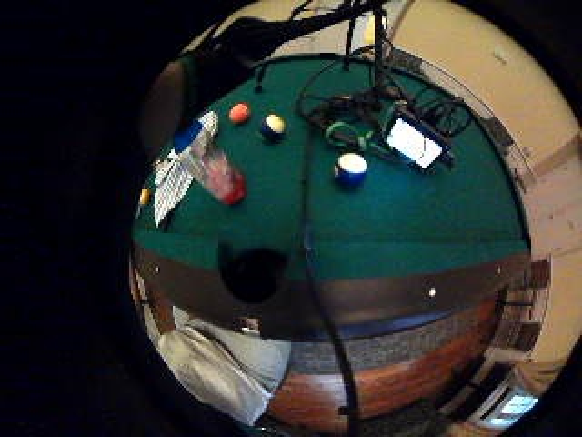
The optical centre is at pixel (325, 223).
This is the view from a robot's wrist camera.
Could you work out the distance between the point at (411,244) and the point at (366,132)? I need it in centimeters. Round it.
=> Roughly 30 centimeters in a straight line.
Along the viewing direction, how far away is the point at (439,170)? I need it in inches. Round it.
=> Looks like 11 inches.
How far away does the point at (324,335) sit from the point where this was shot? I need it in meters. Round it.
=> 0.19 meters, roughly.
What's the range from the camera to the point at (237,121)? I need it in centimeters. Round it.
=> 28 centimeters or so.
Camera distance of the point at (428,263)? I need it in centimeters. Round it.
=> Roughly 23 centimeters.
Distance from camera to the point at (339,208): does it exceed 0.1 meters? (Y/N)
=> Y.
